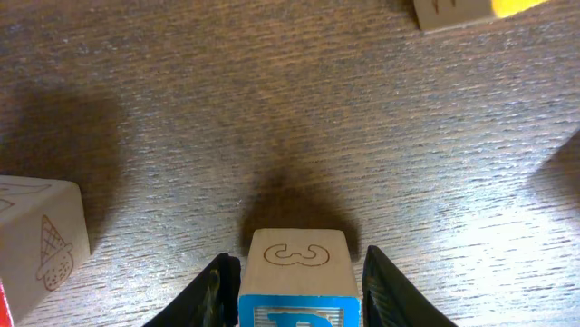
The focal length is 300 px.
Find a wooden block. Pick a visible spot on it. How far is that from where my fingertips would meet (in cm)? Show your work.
Where the fingertips would meet: at (287, 269), depth ≈ 9.5 cm
Wooden block: at (299, 282), depth ≈ 7.7 cm
Ahead = object depth − fingertip depth = 7.7 − 9.5 = -1.8 cm
Right of the fingertips ≈ 0.3 cm
Down from the fingertips ≈ -0.3 cm
Distance = √(ahead² + right² + down²) = √((-1.8)² + 0.3² + (-0.3)²) = 1.8 cm
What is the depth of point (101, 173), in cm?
9.7
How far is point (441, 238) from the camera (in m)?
0.101
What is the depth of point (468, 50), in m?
0.081
